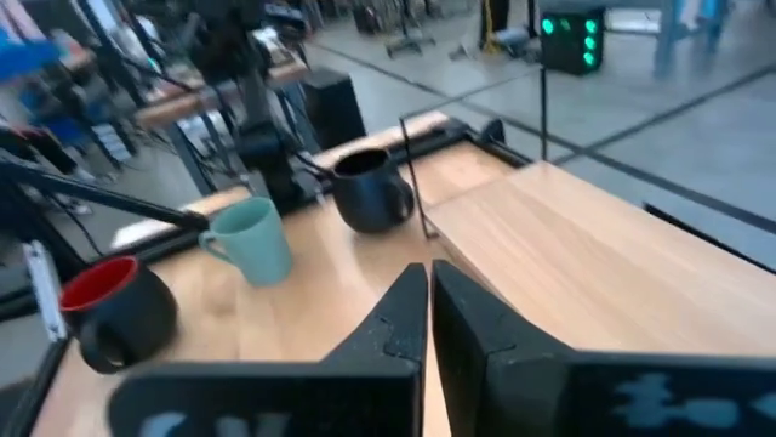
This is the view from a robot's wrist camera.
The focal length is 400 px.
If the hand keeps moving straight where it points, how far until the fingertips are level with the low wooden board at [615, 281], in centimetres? approximately 23.3cm
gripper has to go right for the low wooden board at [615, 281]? yep
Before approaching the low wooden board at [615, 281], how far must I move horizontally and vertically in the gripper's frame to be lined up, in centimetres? 20.4cm right and 13.0cm down
